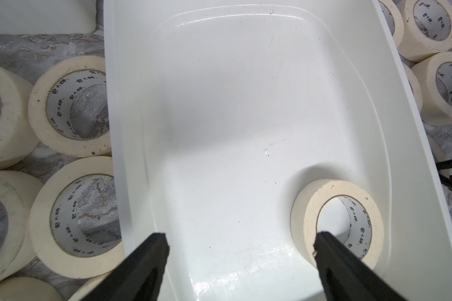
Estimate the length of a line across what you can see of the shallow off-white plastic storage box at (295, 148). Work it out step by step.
Real size ≈ 33.8 cm
Edges: (112, 148), (429, 148)
Size in pixels = 429 - 112 = 317 px
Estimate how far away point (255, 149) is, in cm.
27.3
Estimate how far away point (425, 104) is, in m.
0.313
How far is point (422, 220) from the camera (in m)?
0.228
